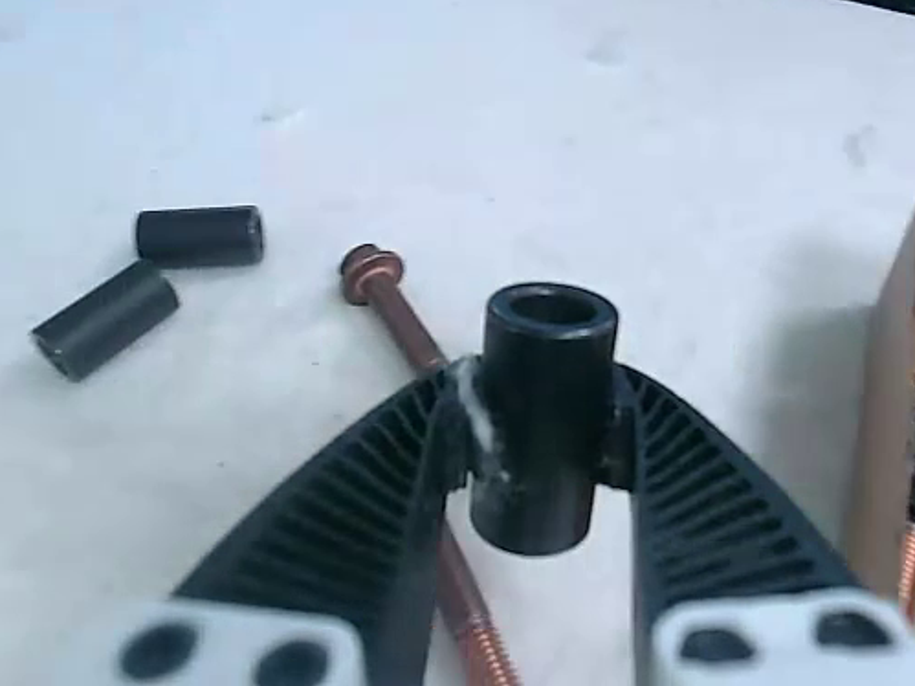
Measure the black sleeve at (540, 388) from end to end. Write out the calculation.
Physical size ≈ 4.2 cm
Endpoints: (534, 556), (545, 283)
Size in pixels = √((545 − 534)² + (556 − 283)²) = 273 px
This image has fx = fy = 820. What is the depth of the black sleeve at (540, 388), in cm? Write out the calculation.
Depth = focal length × physical size ÷ size in pixels = 820 × 4.2 ÷ 273 = 12.6 cm
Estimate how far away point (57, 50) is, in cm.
33.3
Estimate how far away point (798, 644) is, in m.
0.07
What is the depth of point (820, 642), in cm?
7.6
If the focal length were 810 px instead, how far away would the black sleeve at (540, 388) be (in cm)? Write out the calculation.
Depth = focal length × physical size ÷ size in pixels = 810 × 4.2 ÷ 273 = 12.5 cm
